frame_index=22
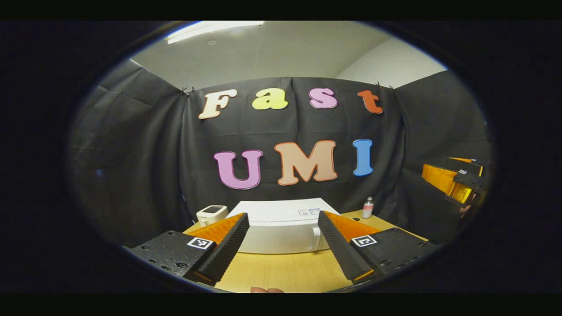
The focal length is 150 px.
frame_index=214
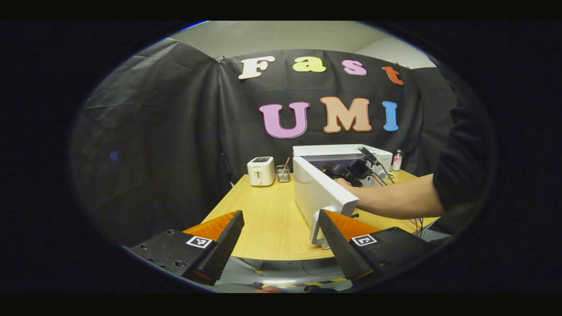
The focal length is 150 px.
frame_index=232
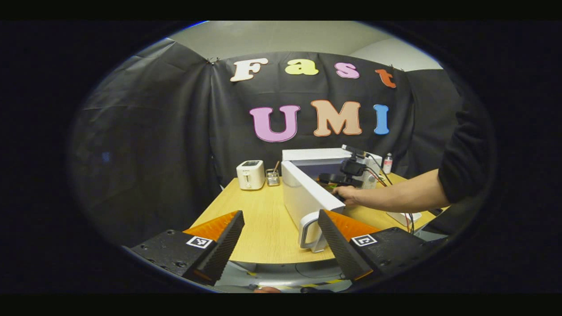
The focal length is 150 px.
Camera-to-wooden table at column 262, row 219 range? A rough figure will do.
about 488 millimetres
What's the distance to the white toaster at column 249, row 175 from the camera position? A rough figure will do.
about 704 millimetres
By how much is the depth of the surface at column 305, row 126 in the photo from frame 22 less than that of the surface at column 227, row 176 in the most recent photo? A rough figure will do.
154 millimetres
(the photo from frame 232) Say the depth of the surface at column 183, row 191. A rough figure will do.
about 641 millimetres
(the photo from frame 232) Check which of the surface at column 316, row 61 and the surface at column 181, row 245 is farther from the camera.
the surface at column 316, row 61
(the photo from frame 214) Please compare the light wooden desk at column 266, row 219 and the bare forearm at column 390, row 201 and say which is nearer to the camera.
the bare forearm
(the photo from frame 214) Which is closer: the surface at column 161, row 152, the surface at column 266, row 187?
the surface at column 161, row 152
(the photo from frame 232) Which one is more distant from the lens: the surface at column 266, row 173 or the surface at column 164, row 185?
the surface at column 266, row 173
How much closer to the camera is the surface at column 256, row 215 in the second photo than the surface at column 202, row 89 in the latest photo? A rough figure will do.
229 millimetres
